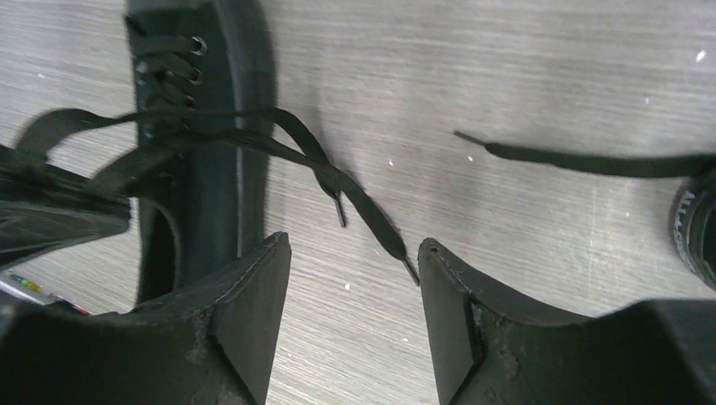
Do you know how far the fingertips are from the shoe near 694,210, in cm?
14.0 centimeters in a straight line.

